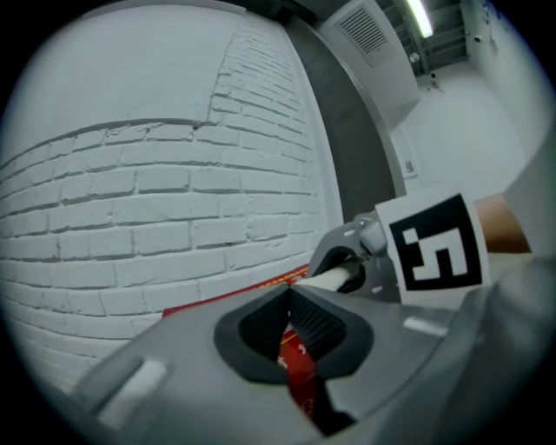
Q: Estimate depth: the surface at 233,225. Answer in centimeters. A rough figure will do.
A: 30 cm
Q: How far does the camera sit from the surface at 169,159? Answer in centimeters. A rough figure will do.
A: 22 cm
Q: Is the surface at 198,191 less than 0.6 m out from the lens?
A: yep
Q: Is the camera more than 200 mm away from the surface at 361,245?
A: nope
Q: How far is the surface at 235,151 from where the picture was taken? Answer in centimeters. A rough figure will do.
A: 31 cm
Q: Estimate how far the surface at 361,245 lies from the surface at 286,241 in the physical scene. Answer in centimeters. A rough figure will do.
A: 26 cm
